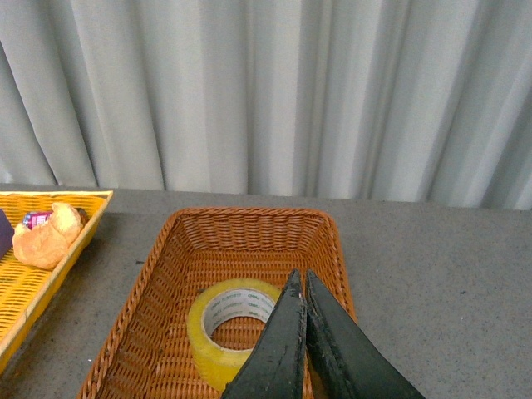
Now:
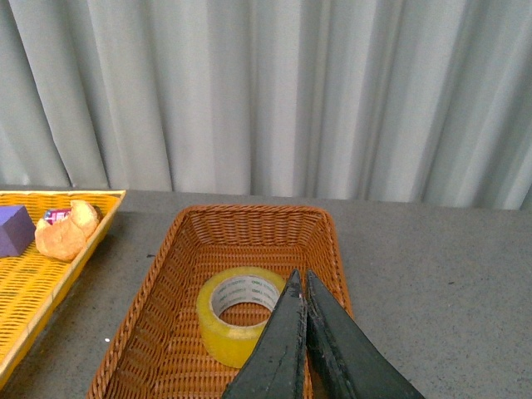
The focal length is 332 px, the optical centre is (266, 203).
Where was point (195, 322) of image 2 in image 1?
[187, 340]
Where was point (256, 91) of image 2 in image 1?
[253, 84]
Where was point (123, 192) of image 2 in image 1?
[110, 192]
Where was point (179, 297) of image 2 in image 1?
[169, 311]
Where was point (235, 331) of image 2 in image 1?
[229, 356]
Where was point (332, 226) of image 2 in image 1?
[335, 231]
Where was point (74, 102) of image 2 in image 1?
[56, 95]
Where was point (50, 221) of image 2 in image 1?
[29, 225]
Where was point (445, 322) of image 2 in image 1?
[458, 338]
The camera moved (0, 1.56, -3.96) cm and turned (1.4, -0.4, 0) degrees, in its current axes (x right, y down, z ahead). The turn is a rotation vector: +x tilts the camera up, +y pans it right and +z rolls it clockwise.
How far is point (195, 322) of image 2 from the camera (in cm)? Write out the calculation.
Same point in image 1: (187, 340)
Lens distortion: small
Corrected for the turn = (187, 340) rotated by (-1.4, 0.4, 0) degrees = (189, 349)
Shift in y = 349 - 322 = 27 px
Pixels from centre = 349 - 203 = 146 px
Depth = (focal length * move down - pixels from centre * move ahead) / shift = (332 * 1.56 - 146 * (-3.96)) / 27 = (517.92 - (-578.16)) / 27 = 1096.08 / 27 = 40.6 cm
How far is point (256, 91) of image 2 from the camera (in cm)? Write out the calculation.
Same point in image 1: (253, 84)
Lens distortion: small
Corrected for the turn = (253, 84) rotated by (-1.4, 0.4, 0) degrees = (255, 93)
Shift in y = 93 - 91 = 2 px, too small to triangulate
Estimated depth ~ 63.1 cm
